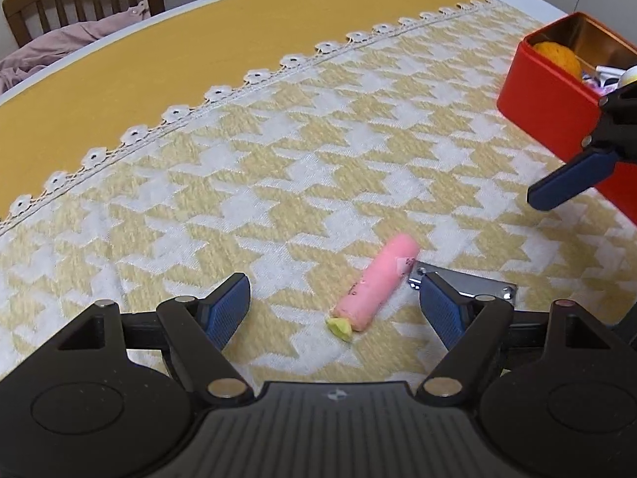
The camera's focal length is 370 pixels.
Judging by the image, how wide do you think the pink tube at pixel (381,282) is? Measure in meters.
0.017 meters.

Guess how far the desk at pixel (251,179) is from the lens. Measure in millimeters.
219 millimeters.

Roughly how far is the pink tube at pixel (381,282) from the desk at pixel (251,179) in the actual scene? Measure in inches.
4.0 inches.

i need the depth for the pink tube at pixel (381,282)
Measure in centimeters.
17.0 centimeters.

